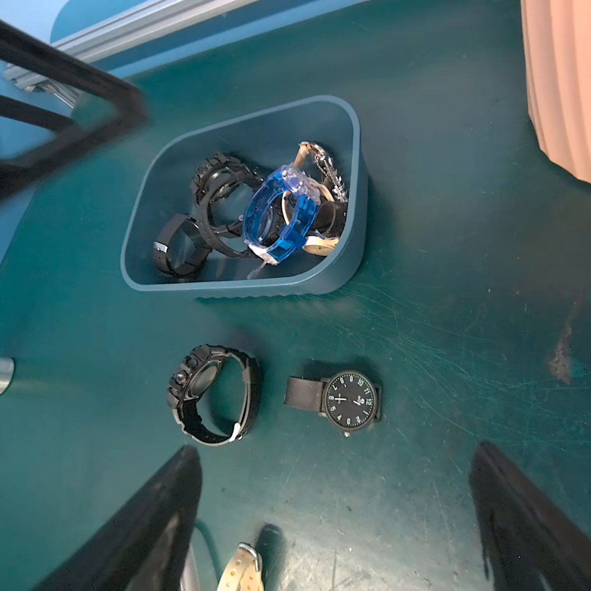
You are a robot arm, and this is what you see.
Would the gripper have to move left or right to meet the chunky black watch near [197, 372]? Tell me briefly.
Left, that's it.
I need the approach-axis distance from the fingertips to the chunky black watch near [197, 372]. Report lengths in millimeters. No need to be exact. Tell me briefly.
That'd be 154 mm.
